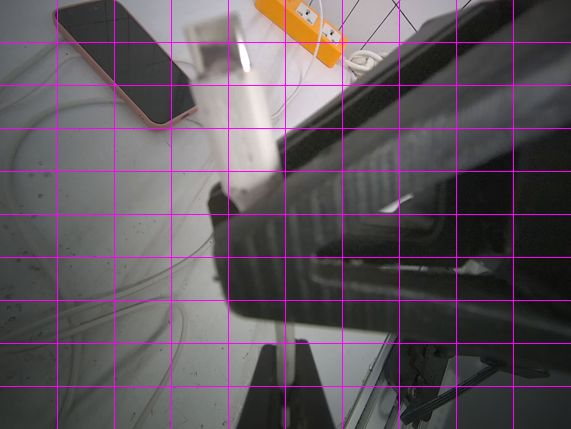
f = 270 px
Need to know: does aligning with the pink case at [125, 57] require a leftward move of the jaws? yes
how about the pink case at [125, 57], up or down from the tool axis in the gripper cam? up
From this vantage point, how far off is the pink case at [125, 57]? 27.5 cm
